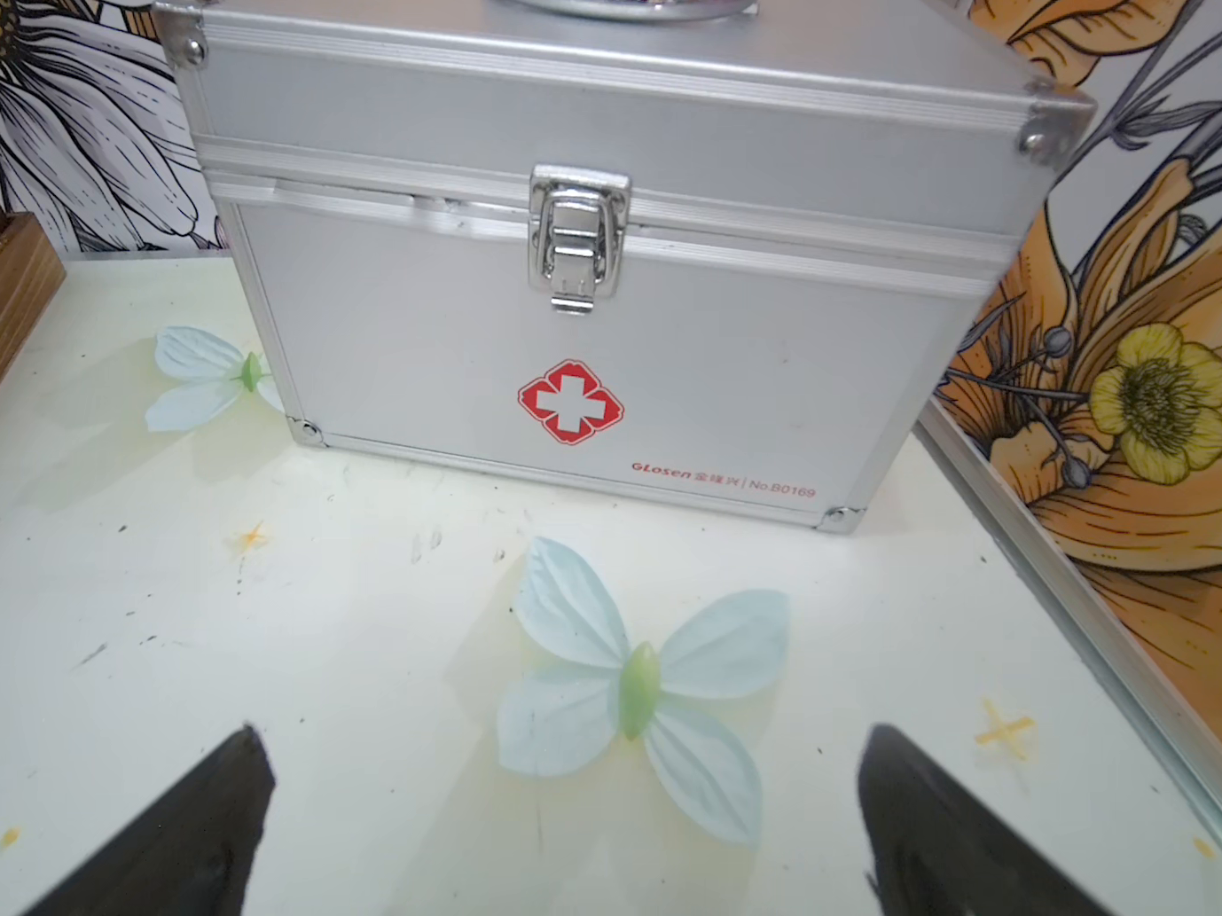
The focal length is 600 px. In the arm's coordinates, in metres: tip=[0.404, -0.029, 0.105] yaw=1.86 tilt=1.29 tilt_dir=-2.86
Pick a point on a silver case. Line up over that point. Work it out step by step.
Silver case: at (834, 142)
Spot straight below the gripper: (551, 902)
Gap right in the picture ≈ 0.070 m
Gap up in the picture ≈ 0.127 m
Picture right, in the arm's axes = (cos(yaw), sin(yaw)) = (cos(1.86), sin(1.86)) = (-0.285, 0.958)
Picture up, in the arm's axes = (-sin(yaw), cos(yaw)) = (-0.958, -0.285)
Move = gap right * picture right + gap up * picture up = 0.070 * (-0.285, 0.958) + 0.127 * (-0.958, -0.285) = (-0.142, 0.031) m
Goal = tip + move = (0.404, -0.029) + (-0.142, 0.031) = (0.262, 0.002) m
Length of the move = sqrt((-0.142)^2 + 0.031^2) = 0.145 m
Lined up before the move (within 0.02 m)? 0.145 >= 0.02, so no
